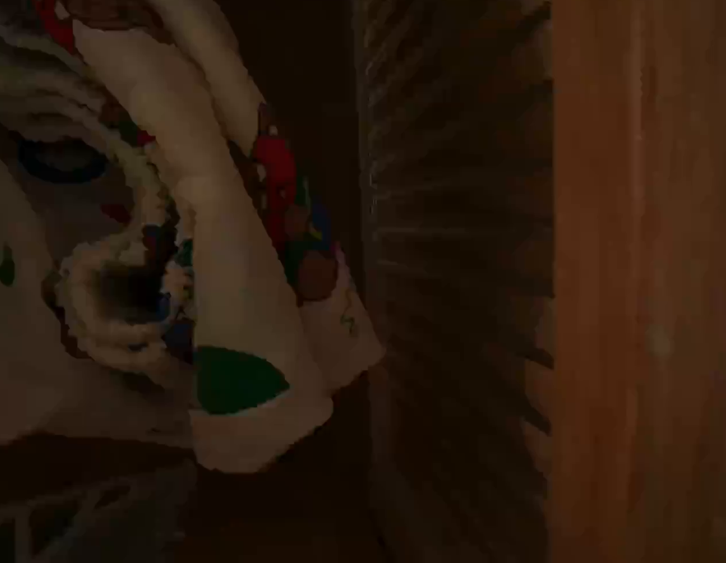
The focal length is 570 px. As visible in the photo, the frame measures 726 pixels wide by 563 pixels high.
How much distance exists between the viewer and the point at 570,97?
76mm

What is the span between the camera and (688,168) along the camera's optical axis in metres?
0.06

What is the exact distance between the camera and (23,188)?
131 millimetres

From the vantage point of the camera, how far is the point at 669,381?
0.213ft

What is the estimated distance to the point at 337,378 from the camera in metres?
0.14

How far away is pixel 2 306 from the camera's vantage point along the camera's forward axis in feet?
0.38

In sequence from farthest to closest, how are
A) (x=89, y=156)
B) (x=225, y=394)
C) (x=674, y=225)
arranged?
(x=89, y=156), (x=225, y=394), (x=674, y=225)

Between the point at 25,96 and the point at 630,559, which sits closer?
the point at 630,559

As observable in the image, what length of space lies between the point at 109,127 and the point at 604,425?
0.11m

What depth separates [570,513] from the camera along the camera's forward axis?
0.08 meters

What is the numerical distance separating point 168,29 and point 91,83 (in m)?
0.02

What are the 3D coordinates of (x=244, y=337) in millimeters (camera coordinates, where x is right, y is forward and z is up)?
(-25, 115, -11)

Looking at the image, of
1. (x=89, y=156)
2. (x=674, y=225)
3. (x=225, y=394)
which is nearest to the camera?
(x=674, y=225)

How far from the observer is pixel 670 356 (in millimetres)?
65

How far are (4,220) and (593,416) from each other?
0.12m

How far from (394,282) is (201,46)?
0.11 meters

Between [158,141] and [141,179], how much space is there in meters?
0.01

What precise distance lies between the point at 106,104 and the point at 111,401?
6.8 cm

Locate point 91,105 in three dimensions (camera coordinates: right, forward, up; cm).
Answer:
(-5.8, 11.8, 3.8)

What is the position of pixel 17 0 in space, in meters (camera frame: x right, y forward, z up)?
(-0.074, 0.113, 0.061)

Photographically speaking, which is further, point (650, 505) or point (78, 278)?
point (78, 278)

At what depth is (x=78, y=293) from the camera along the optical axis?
12.1 centimetres

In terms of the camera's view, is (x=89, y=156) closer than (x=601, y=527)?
No
